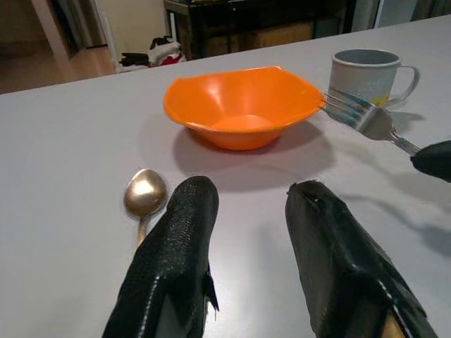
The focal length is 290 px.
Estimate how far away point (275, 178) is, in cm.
29.6
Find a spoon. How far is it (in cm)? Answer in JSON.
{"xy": [146, 191], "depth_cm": 27.0}
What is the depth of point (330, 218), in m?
0.072
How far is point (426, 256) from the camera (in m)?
0.213
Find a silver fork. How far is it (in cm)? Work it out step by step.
Position in the image: (371, 120)
Edge pixels: (365, 135), (379, 107)
Span in pixels = √((379 − 365)² + (135 − 107)²) = 31 px
Physical span ≈ 2.5 cm
Depth = focal length × physical span / span in pixels = 290 × 2.5 / 31 = 23.4 cm
